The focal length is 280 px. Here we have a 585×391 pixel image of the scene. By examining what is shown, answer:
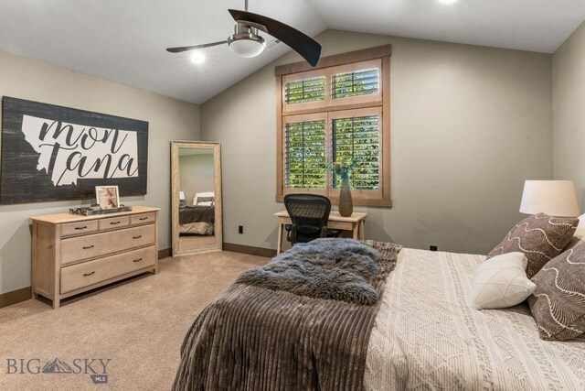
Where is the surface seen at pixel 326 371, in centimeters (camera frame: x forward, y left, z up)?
(104, -13, -64)

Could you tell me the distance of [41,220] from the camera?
8.95ft

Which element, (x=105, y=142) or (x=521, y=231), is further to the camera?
(x=105, y=142)

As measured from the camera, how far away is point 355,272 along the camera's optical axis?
5.40 feet

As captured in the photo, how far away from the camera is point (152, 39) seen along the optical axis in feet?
10.3

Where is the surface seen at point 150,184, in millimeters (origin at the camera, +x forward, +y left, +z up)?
(4125, 2057, 159)

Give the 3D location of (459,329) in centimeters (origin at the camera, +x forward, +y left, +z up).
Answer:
(111, -65, -52)

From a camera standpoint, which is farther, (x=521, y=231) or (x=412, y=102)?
(x=412, y=102)

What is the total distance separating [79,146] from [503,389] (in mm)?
4027

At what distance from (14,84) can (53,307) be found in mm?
2145

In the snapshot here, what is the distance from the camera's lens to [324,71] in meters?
3.97

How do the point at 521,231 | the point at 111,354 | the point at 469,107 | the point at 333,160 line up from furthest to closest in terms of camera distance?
the point at 333,160 → the point at 469,107 → the point at 111,354 → the point at 521,231

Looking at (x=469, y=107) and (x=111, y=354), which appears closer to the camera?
(x=111, y=354)

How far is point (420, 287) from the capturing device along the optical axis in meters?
1.53

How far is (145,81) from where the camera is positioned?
382 cm

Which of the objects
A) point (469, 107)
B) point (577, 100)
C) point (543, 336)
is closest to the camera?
point (543, 336)

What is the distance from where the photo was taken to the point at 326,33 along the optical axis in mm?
3947

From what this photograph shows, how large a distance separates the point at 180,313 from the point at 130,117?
8.83 feet

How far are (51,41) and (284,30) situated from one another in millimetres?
2419

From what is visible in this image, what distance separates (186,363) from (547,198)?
9.08ft

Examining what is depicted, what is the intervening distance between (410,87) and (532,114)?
4.11ft

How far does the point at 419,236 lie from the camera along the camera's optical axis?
3.49 meters

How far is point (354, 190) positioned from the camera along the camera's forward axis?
3.83m
